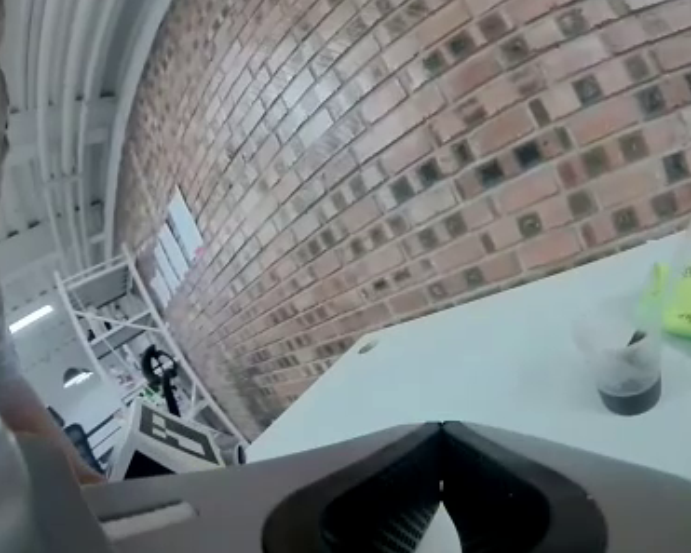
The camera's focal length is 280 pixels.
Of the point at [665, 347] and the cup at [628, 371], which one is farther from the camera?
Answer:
the point at [665, 347]
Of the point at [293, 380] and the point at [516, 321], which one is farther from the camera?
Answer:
the point at [293, 380]
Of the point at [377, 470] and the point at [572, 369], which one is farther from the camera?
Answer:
the point at [572, 369]
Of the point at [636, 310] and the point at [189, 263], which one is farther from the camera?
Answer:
the point at [189, 263]
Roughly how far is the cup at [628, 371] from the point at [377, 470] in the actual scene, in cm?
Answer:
17.9 centimetres
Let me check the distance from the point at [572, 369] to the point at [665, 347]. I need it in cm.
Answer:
9.5 centimetres
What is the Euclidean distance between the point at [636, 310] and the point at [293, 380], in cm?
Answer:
122.4 centimetres
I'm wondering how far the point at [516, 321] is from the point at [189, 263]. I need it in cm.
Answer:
149.4 centimetres
